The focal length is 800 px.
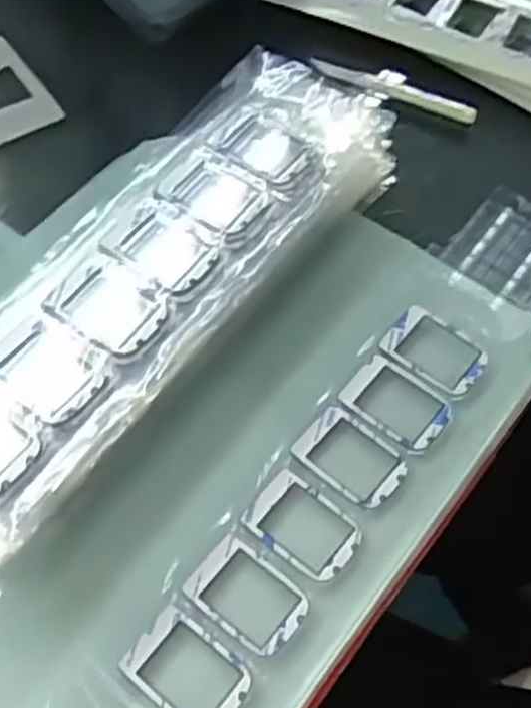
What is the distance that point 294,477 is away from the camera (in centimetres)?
38.1

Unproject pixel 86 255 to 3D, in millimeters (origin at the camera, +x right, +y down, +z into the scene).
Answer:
(-84, -46, 377)

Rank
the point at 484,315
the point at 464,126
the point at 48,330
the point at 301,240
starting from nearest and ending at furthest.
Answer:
1. the point at 48,330
2. the point at 301,240
3. the point at 484,315
4. the point at 464,126

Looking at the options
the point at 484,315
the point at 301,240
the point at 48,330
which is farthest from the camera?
the point at 484,315

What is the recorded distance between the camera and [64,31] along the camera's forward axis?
22.13 inches

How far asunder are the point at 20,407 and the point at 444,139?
1.032 feet

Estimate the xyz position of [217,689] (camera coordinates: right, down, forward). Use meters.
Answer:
(-0.020, 0.142, 0.329)

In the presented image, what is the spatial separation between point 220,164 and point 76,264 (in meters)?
0.090

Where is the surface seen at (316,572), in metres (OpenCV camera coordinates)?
(0.023, 0.099, 0.358)

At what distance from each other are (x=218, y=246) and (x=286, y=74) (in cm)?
12.1

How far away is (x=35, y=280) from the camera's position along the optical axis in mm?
371

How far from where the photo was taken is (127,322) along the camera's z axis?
36.2cm

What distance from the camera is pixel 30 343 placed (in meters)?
0.355

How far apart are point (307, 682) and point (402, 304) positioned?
21.5cm

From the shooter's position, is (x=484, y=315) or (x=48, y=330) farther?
(x=484, y=315)

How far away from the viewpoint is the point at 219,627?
34.2 cm

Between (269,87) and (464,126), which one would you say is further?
(464,126)

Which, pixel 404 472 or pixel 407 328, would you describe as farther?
pixel 407 328

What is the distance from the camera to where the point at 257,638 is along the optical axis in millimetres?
341

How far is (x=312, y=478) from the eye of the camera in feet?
1.252

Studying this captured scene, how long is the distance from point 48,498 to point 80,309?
8.9 cm

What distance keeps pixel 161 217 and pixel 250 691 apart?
0.728ft

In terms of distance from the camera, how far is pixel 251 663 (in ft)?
1.102
